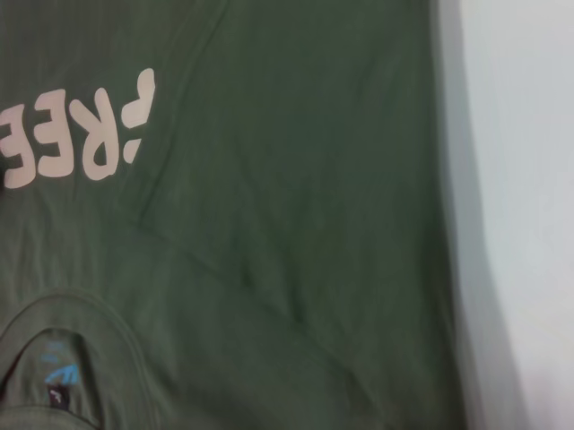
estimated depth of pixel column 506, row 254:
19.8 cm
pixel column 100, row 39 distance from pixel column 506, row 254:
26.3 cm
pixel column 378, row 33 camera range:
23.0 cm
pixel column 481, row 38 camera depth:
21.0 cm
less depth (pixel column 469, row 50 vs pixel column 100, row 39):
pixel column 469, row 50
